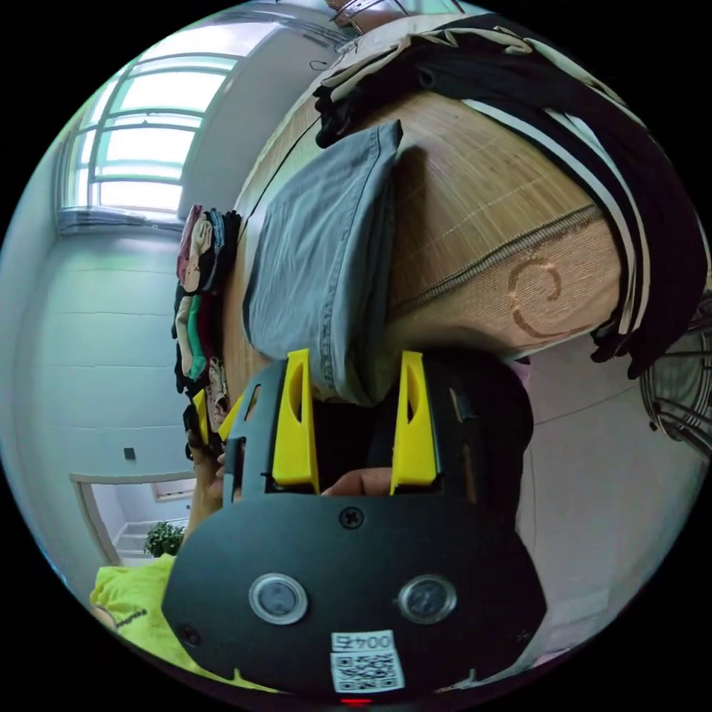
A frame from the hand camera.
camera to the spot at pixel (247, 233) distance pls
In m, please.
0.711 m.
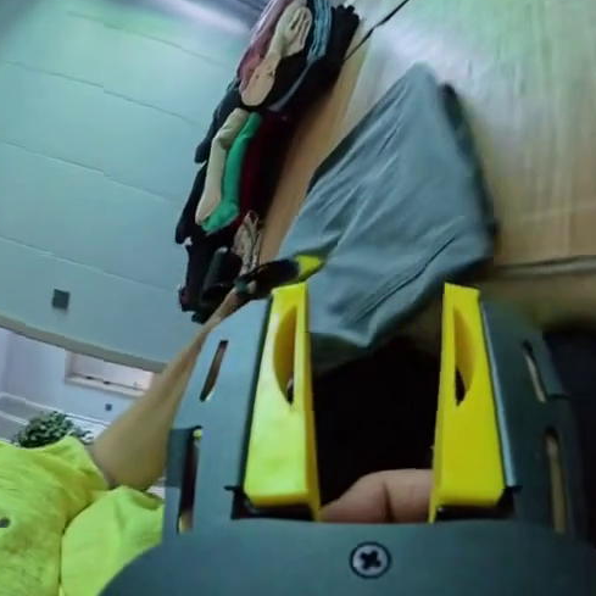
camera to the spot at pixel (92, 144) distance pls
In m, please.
2.073 m.
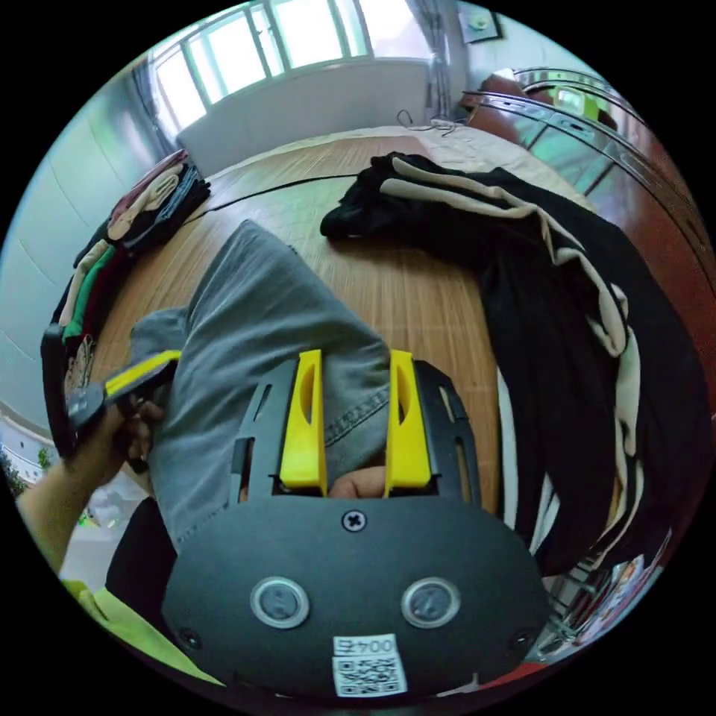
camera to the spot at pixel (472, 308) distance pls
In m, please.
0.239 m.
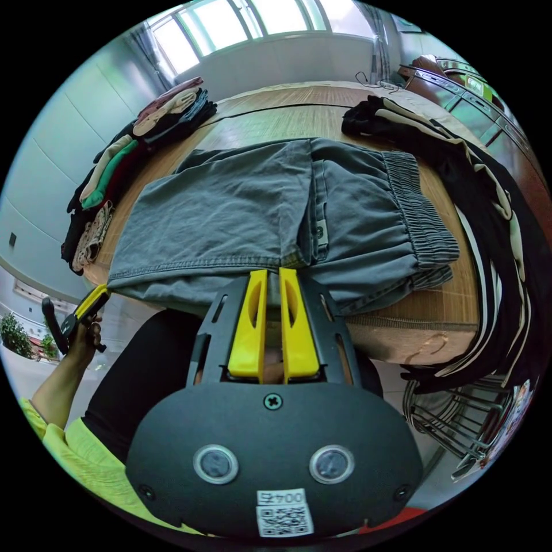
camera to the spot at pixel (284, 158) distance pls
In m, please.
0.216 m.
